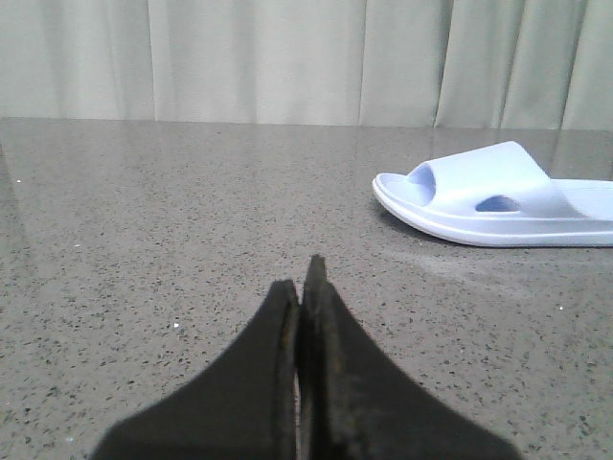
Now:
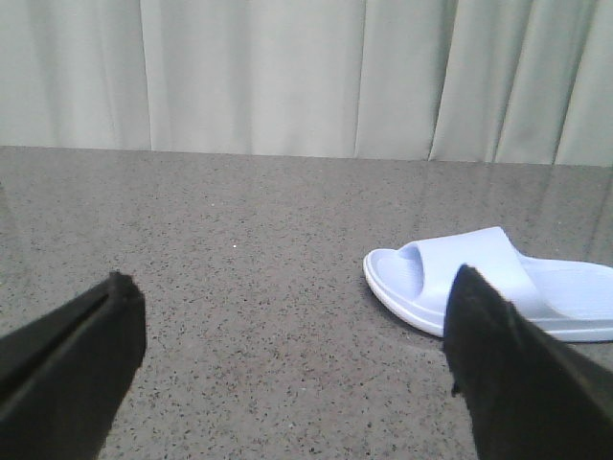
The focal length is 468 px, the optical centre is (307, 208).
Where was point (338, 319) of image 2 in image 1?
[347, 232]
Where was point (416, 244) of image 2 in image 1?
[427, 164]
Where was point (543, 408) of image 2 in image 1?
on the gripper
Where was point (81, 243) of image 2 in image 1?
[83, 180]
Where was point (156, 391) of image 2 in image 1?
[158, 280]
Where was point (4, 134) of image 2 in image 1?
[9, 104]
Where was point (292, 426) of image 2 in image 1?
hidden
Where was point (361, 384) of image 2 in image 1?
[373, 276]
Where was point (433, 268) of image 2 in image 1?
[445, 178]
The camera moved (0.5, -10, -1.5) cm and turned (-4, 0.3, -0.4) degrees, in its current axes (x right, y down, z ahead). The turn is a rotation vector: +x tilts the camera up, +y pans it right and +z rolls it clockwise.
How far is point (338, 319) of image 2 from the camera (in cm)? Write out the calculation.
Match in image 1: (347, 232)
Lens distortion: small
Without the rotation = (347, 232) rotated by (4, -0.3, 0.4) degrees = (344, 200)
Shift in y = 200 - 319 = -119 px
Pixels from centre = 200 - 208 = -8 px
Depth = (focal length * move down - pixels from centre * move ahead) / shift = (468 * (-10) - (-8) * (-1.5)) / (-119) = (-4680 - 12) / (-119) = -4692 / (-119) = 39.4 cm
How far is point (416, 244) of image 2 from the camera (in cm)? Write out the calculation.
Match in image 1: (427, 164)
Lens distortion: small
Without the rotation = (427, 164) rotated by (4, -0.3, 0.4) degrees = (426, 132)
Shift in y = 132 - 244 = -112 px
Pixels from centre = 132 - 208 = -76 px
Depth = (focal length * move down - pixels from centre * move ahead) / shift = (468 * (-10) - (-76) * (-1.5)) / (-112) = (-4680 - 114) / (-112) = -4794 / (-112) = 42.8 cm
